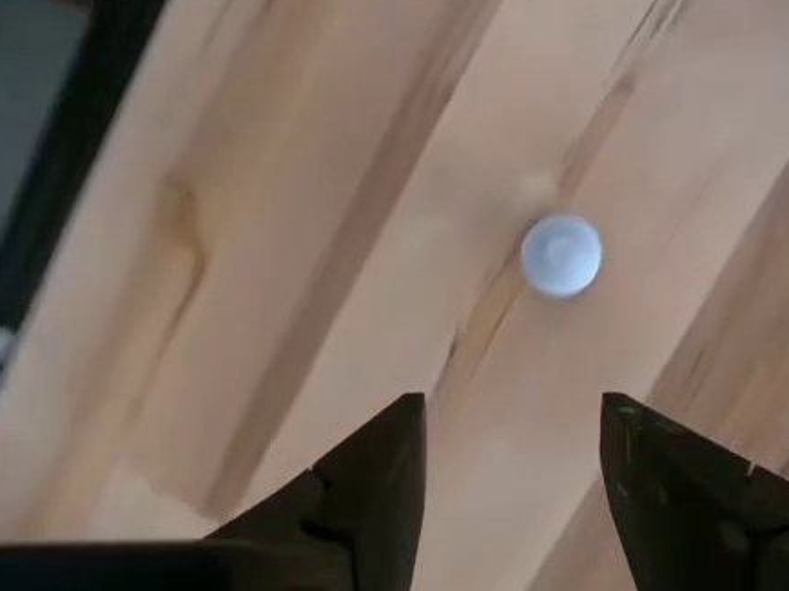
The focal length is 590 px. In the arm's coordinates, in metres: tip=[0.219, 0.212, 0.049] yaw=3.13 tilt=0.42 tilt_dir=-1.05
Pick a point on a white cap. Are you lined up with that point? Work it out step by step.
White cap: at (564, 274)
Spot straight below the gripper: (542, 382)
Error right in the image ≈ 0.008 m
Error up in the image ≈ 0.028 m
Image right, in the arm's axes = (cos(yaw), sin(yaw)) = (cos(3.13), sin(3.13)) = (-1.000, 0.012)
Image up, in the arm's axes = (-sin(yaw), cos(yaw)) = (-0.012, -1.000)
Move = error right × image right + error up × image up = 0.008 × (-1.000, 0.012) + 0.028 × (-0.012, -1.000) = (-0.008, -0.028) m
Goal = tip + move = (0.219, 0.212) + (-0.008, -0.028) = (0.211, 0.184) m
Distance to move = √((-0.008)² + (-0.028)²) = 0.029 m
Lined up (within 0.02 m)? 0.029 ≥ 0.02, so no
